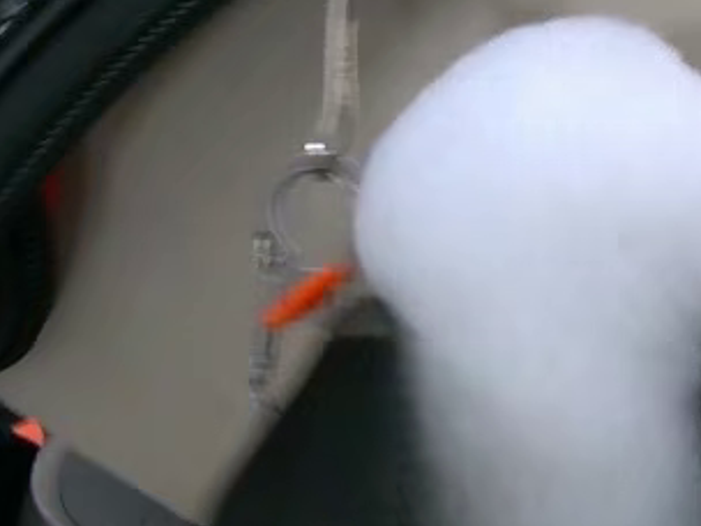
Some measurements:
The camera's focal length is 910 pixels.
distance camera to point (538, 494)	7.1 cm
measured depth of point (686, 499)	7.0 cm
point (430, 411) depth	7.5 cm
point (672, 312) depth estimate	7.1 cm
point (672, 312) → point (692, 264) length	0.4 cm
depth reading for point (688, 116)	7.3 cm
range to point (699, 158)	7.1 cm
